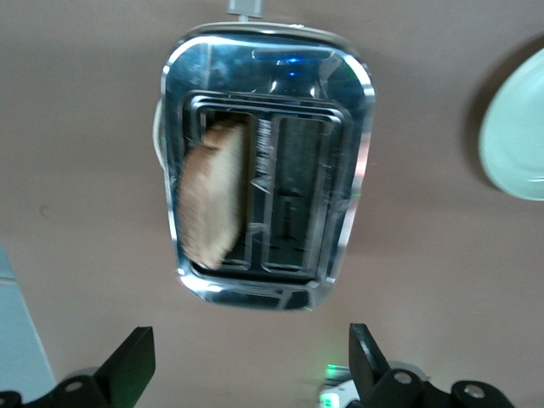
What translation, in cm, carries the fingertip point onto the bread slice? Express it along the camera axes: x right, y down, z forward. -3.1, -8.1, 6.3
